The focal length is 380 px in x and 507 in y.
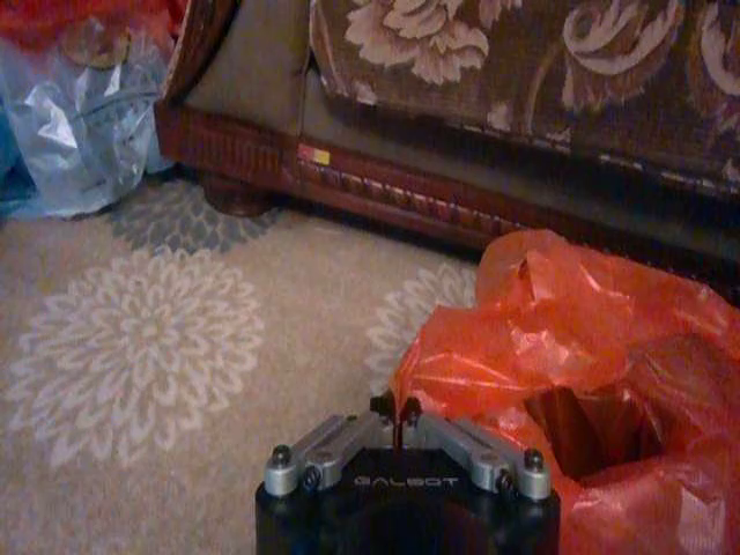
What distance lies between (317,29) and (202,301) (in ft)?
1.195

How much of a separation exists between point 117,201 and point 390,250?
1.792 feet

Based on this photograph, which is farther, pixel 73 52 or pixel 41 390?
pixel 73 52

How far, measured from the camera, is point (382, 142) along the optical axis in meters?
0.653

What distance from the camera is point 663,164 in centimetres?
51.2

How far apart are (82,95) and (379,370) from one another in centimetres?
61.1

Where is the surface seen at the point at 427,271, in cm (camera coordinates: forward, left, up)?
(77.2, -10.8, 1.7)

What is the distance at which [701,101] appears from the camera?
0.480m

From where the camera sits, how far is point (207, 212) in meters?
0.770

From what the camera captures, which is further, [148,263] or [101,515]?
[148,263]

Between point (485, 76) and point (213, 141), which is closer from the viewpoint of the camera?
point (485, 76)

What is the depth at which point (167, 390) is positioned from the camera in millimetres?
507

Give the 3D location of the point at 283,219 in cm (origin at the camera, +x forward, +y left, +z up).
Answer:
(80.2, 19.2, 10.0)

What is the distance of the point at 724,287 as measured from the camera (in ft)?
2.205

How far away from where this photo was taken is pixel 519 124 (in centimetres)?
52.3

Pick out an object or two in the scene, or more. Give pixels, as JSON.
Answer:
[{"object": "garbage bag", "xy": [578, 347]}]

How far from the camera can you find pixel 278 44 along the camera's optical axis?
593mm

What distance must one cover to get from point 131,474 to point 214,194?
462 mm
